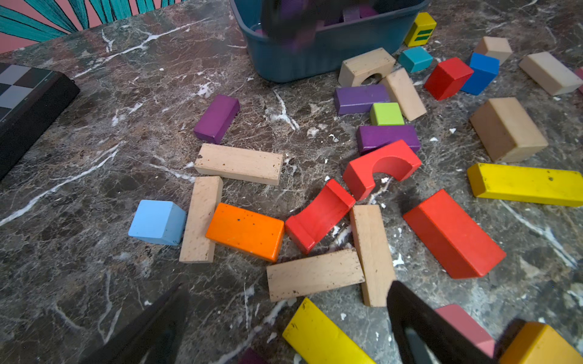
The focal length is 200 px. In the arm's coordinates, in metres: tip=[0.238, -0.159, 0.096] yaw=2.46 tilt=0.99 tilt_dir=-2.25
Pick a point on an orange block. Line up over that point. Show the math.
Orange block: pixel (241, 229)
Going straight down, the gripper lands at: (288, 295)
Offset right in the picture ≈ -0.037 m
Offset up in the picture ≈ 0.044 m
Picture right, in the arm's axes = (cos(yaw), sin(yaw)) = (cos(2.46), sin(2.46)) = (-0.777, 0.630)
Picture up, in the arm's axes = (-sin(yaw), cos(yaw)) = (-0.630, -0.777)
Move = offset right × picture right + offset up × picture up = -0.037 × (-0.777, 0.630) + 0.044 × (-0.630, -0.777) = (0.001, -0.057) m
Goal = tip + move = (0.238, -0.159) + (0.001, -0.057) = (0.239, -0.216) m
Length of the move = √(0.001² + (-0.057)²) = 0.057 m
Lined up before the move (within 0.02 m)? 0.057 ≥ 0.02, so no
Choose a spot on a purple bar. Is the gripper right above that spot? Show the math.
Purple bar: pixel (211, 126)
Going straight down, the gripper lands at: (288, 295)
Offset right in the picture ≈ -0.085 m
Offset up in the picture ≈ 0.159 m
Picture right, in the arm's axes = (cos(yaw), sin(yaw)) = (cos(2.46), sin(2.46)) = (-0.777, 0.630)
Picture up, in the arm's axes = (-sin(yaw), cos(yaw)) = (-0.630, -0.777)
Move = offset right × picture right + offset up × picture up = -0.085 × (-0.777, 0.630) + 0.159 × (-0.630, -0.777) = (-0.034, -0.177) m
Goal = tip + move = (0.238, -0.159) + (-0.034, -0.177) = (0.204, -0.336) m
Length of the move = √((-0.034)² + (-0.177)²) = 0.180 m
Lined up (within 0.02 m)? 0.180 ≥ 0.02, so no
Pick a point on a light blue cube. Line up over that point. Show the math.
Light blue cube: pixel (158, 223)
Going straight down, the gripper lands at: (288, 295)
Offset right in the picture ≈ -0.105 m
Offset up in the picture ≈ 0.050 m
Picture right, in the arm's axes = (cos(yaw), sin(yaw)) = (cos(2.46), sin(2.46)) = (-0.777, 0.630)
Picture up, in the arm's axes = (-sin(yaw), cos(yaw)) = (-0.630, -0.777)
Move = offset right × picture right + offset up × picture up = -0.105 × (-0.777, 0.630) + 0.050 × (-0.630, -0.777) = (0.050, -0.105) m
Goal = tip + move = (0.238, -0.159) + (0.050, -0.105) = (0.288, -0.264) m
Length of the move = √(0.050² + (-0.105)²) = 0.116 m
Lined up before the move (within 0.02 m)? 0.116 ≥ 0.02, so no
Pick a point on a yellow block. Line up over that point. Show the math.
Yellow block: pixel (496, 181)
Going straight down, the gripper lands at: (288, 295)
Offset right in the picture ≈ 0.198 m
Offset up in the picture ≈ 0.086 m
Picture right, in the arm's axes = (cos(yaw), sin(yaw)) = (cos(2.46), sin(2.46)) = (-0.777, 0.630)
Picture up, in the arm's axes = (-sin(yaw), cos(yaw)) = (-0.630, -0.777)
Move = offset right × picture right + offset up × picture up = 0.198 × (-0.777, 0.630) + 0.086 × (-0.630, -0.777) = (-0.208, 0.058) m
Goal = tip + move = (0.238, -0.159) + (-0.208, 0.058) = (0.030, -0.101) m
Length of the move = √((-0.208)² + 0.058²) = 0.216 m
Lined up before the move (within 0.02 m)? 0.216 ≥ 0.02, so no
